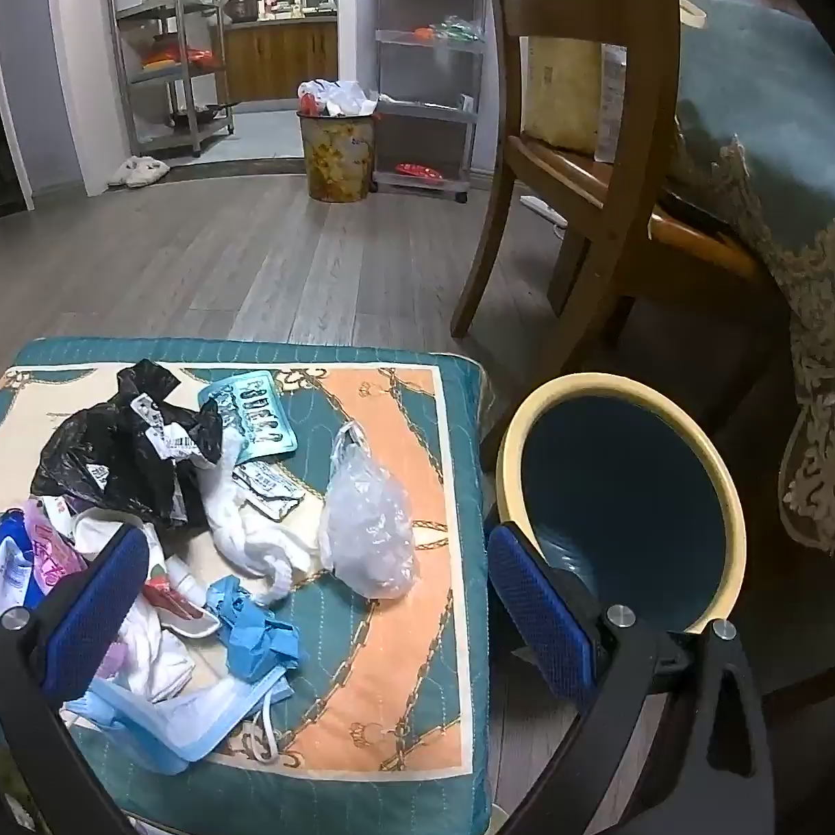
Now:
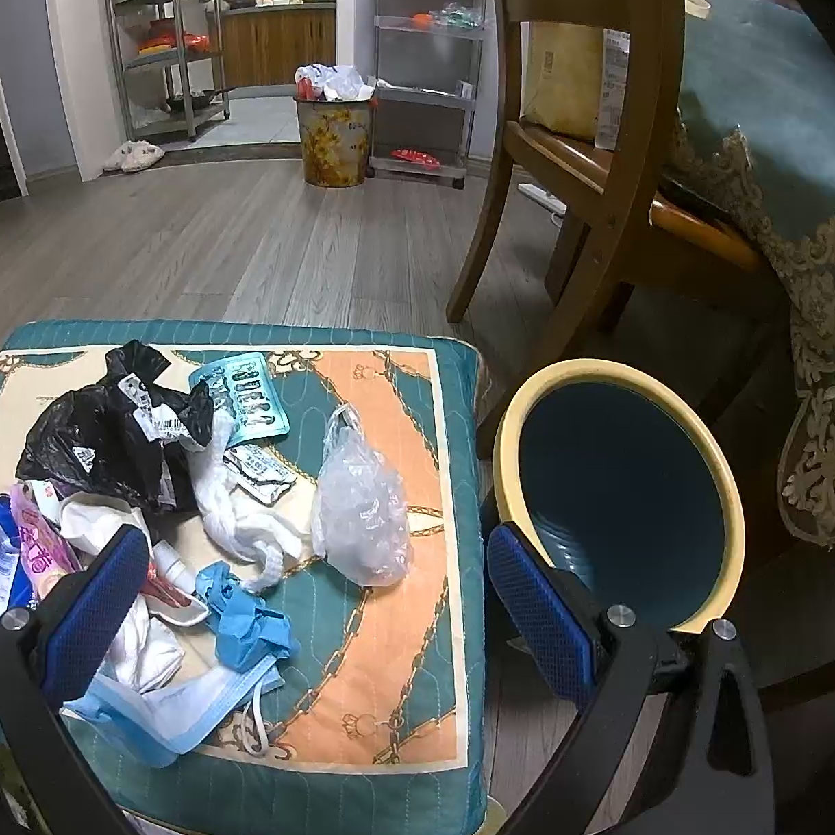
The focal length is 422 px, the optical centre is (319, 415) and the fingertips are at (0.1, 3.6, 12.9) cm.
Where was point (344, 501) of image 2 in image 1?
[351, 517]
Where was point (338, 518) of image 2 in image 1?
[346, 532]
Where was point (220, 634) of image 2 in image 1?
[231, 646]
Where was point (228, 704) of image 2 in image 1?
[238, 713]
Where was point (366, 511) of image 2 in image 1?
[373, 526]
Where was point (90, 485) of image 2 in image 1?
[104, 501]
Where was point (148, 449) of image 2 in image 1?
[161, 466]
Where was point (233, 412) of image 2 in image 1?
[241, 430]
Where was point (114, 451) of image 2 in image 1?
[126, 468]
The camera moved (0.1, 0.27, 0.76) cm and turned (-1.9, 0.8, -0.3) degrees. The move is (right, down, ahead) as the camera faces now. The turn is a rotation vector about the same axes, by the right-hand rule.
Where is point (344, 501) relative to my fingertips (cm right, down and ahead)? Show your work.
Same point in image 1: (351, 517)
Lens distortion: small
Corrected for the turn = (351, 517) rotated by (1.9, -0.8, 0.3) degrees = (344, 502)
Disparity in y = 502 − 501 = 1 px, too small to triangulate
Depth by eye ≈ 24.2 cm
Right of the camera ≈ 1.4 cm
Down from the camera ≈ 5.1 cm
Offset = (right, down, depth) − fingertips = (1.4, 5.1, 24.2) − (0.1, 3.6, 12.9) = (1.3, 1.5, 11.3) cm
Would closing now pinch that exact spot? no
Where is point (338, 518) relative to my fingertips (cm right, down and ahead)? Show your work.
Same point in image 1: (346, 532)
Lens distortion: small
Corrected for the turn = (346, 532) rotated by (1.9, -0.8, 0.3) degrees = (339, 517)
Disparity in x = 339 − 338 = 1 px, too small to triangulate
Depth by eye ≈ 24.0 cm
Right of the camera = (x − centre x) × depth / focal length = (338 − 319) × 24.0 / 422 = 1.1 cm
Down from the camera = (y − centre y) × depth / focal length = (518 − 415) × 24.0 / 422 = 5.9 cm
Offset = (right, down, depth) − fingertips = (1.1, 5.9, 24.0) − (0.1, 3.6, 12.9) = (1.0, 2.3, 11.1) cm
Would closing now pinch that exact spot? no
